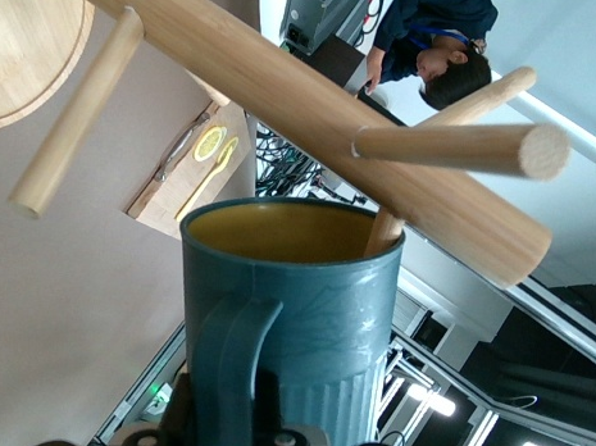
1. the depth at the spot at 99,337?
979 mm
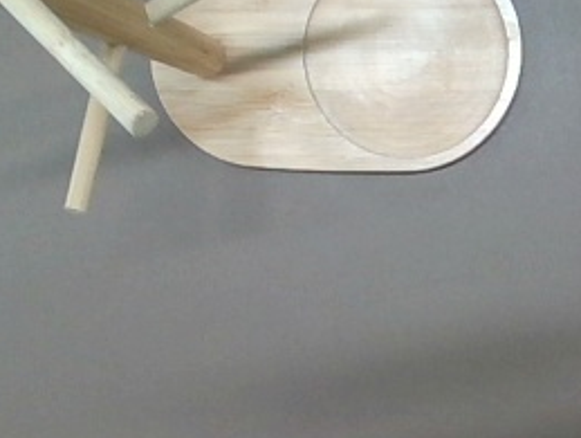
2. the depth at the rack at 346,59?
522 mm
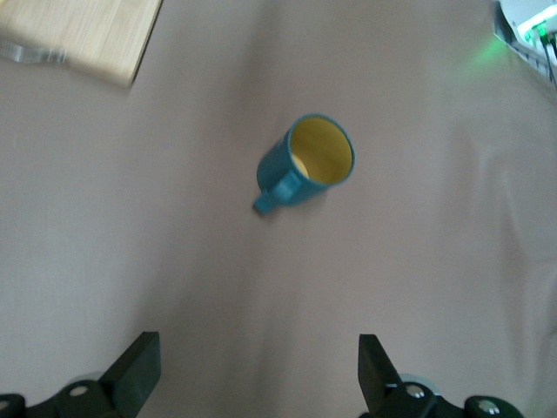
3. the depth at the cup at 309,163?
413 mm
